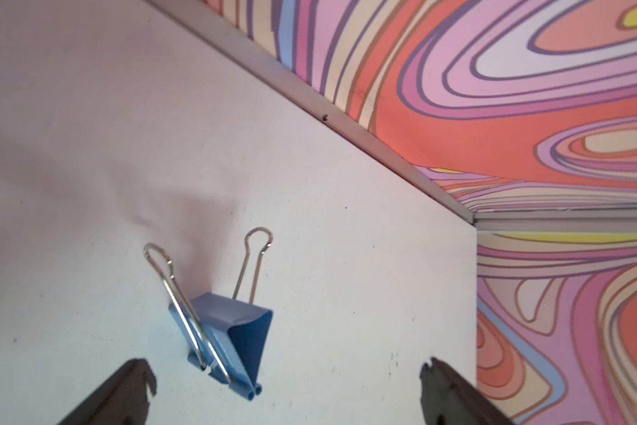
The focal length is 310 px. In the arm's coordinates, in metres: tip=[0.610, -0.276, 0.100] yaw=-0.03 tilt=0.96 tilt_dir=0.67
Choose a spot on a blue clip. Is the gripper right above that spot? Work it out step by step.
Blue clip: pixel (223, 326)
Spot straight below the gripper: (154, 323)
Offset right in the picture ≈ 0.006 m
Offset up in the picture ≈ 0.006 m
Picture right, in the arm's axes = (cos(yaw), sin(yaw)) = (cos(-0.03), sin(-0.03)) = (1.000, -0.030)
Picture up, in the arm's axes = (-sin(yaw), cos(yaw)) = (0.030, 1.000)
Move = offset right * picture right + offset up * picture up = 0.006 * (1.000, -0.030) + 0.006 * (0.030, 1.000) = (0.006, 0.006) m
Goal = tip + move = (0.610, -0.276) + (0.006, 0.006) = (0.616, -0.270) m
Distance to move = sqrt(0.006^2 + 0.006^2) = 0.008 m
Lined up (within 0.02 m)? 0.008 < 0.02, so yes
